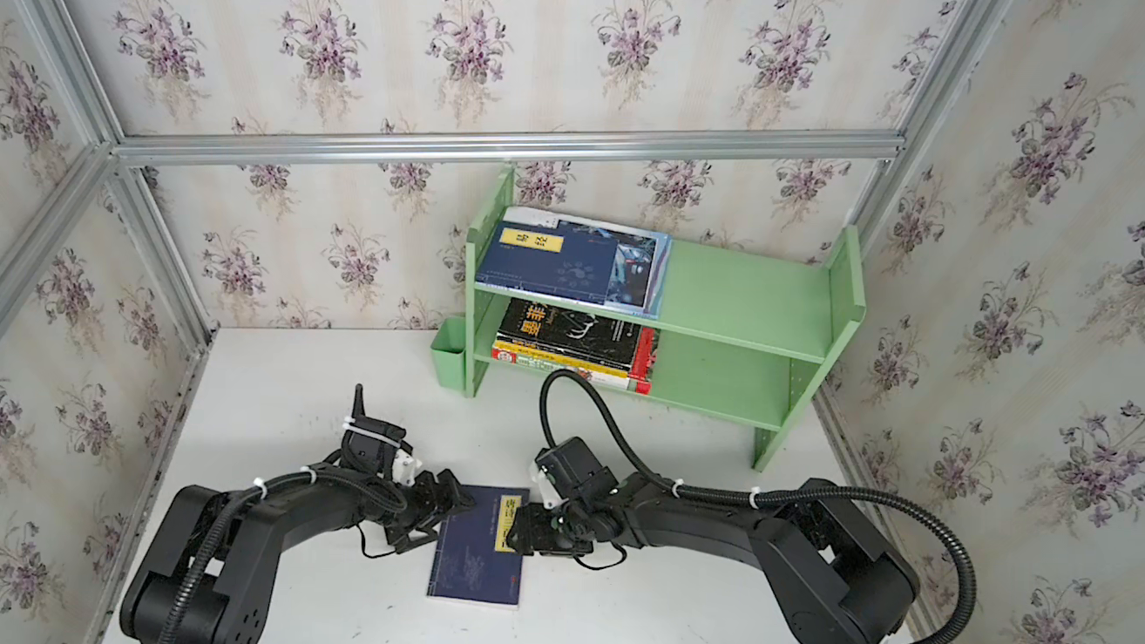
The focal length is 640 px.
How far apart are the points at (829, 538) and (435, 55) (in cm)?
82.2
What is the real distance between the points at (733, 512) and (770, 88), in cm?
72.0
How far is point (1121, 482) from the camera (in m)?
0.690
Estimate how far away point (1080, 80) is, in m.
0.735
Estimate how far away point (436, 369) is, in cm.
112.5
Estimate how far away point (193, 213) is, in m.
1.126
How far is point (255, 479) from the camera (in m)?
0.554
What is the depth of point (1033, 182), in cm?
79.9
